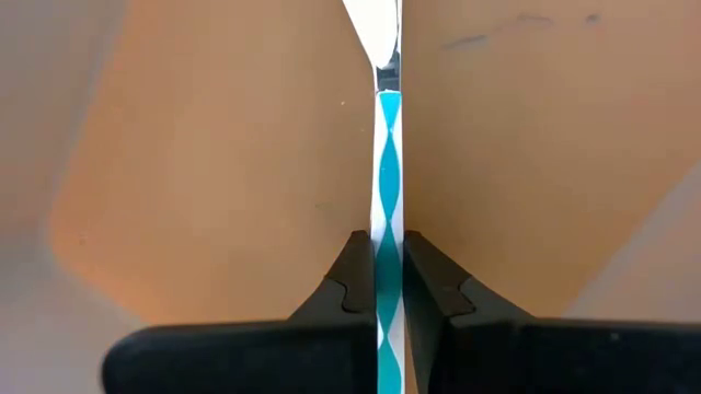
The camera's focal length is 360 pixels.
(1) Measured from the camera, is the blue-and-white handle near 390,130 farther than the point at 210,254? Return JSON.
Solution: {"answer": false}
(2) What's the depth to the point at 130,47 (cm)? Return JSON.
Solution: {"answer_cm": 10.9}
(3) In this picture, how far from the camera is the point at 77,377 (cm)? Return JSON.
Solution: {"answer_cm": 14.1}
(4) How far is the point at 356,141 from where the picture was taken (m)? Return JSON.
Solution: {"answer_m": 0.102}
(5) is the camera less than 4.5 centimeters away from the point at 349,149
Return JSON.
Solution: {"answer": false}
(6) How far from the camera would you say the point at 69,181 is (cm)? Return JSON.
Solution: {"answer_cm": 12.2}
